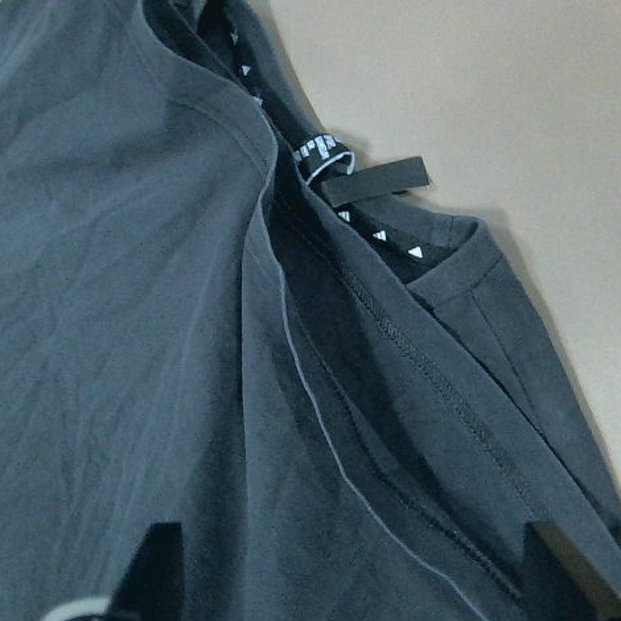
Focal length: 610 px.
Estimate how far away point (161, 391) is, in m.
0.33
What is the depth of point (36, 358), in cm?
37.4
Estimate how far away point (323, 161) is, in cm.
28.8
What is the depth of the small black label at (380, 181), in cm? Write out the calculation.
Physical size ≈ 4.9 cm
Edges: (322, 195), (426, 170)
Size in the image = √((426 − 322)² + (195 − 170)²) = 107 px
Depth = focal length × physical size ÷ size in the image = 610 × 4.9 ÷ 107 = 27.9 cm
